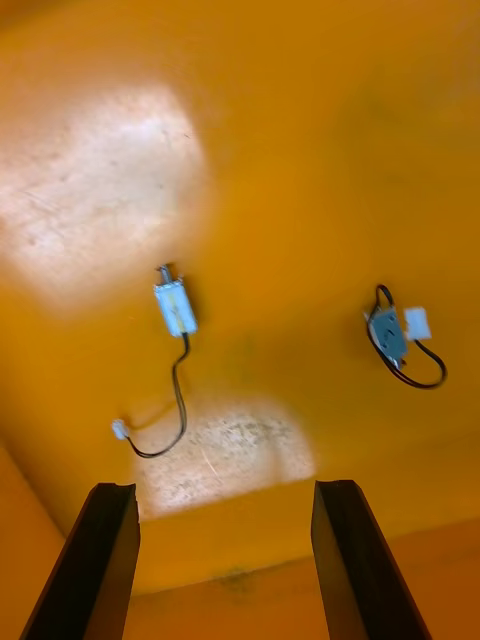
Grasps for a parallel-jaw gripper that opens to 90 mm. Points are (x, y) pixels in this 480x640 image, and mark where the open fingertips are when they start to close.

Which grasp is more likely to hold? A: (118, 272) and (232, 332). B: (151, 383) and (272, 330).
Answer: A

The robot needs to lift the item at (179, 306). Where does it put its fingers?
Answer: [[139, 310], [216, 285]]

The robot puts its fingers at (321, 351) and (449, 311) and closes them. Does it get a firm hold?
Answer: Yes

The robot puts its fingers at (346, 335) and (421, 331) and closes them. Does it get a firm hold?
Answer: Yes

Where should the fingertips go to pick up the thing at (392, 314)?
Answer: [[340, 344], [425, 325]]

